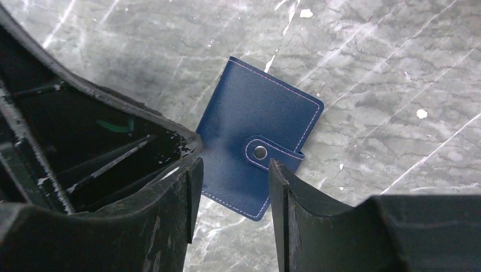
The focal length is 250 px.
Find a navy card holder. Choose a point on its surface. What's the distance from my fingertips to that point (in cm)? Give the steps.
Where the fingertips would meet: pixel (235, 165), depth ≈ 14.9 cm
Navy card holder: pixel (261, 116), depth ≈ 17.8 cm
Forward = object depth − fingertip depth = 17.8 − 14.9 = 2.9 cm
Right of the fingertips ≈ 1.7 cm
Down from the fingertips ≈ -3.2 cm
Total distance = √(forward² + right² + down²) = √(2.9² + 1.7² + (-3.2)²) = 4.6 cm
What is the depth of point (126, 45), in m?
0.202
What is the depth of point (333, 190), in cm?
19.4
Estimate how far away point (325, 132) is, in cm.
18.9
